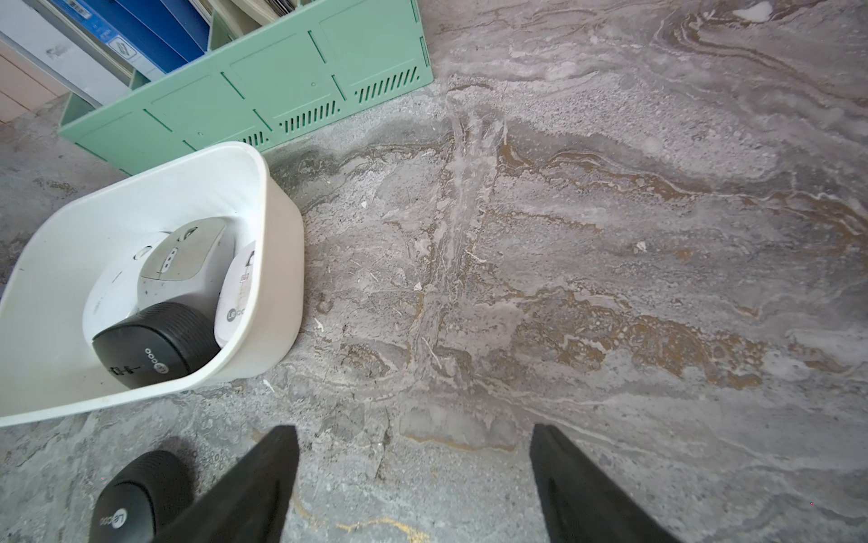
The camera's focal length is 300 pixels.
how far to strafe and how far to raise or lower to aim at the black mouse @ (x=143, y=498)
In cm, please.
left by 17.6 centimeters and down by 12.3 centimeters
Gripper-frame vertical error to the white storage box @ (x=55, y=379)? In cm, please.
down by 9.7 centimeters
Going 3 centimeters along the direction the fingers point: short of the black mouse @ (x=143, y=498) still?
yes
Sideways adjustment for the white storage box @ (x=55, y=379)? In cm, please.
left by 29.2 centimeters
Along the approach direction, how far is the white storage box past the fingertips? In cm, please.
11.5 centimeters
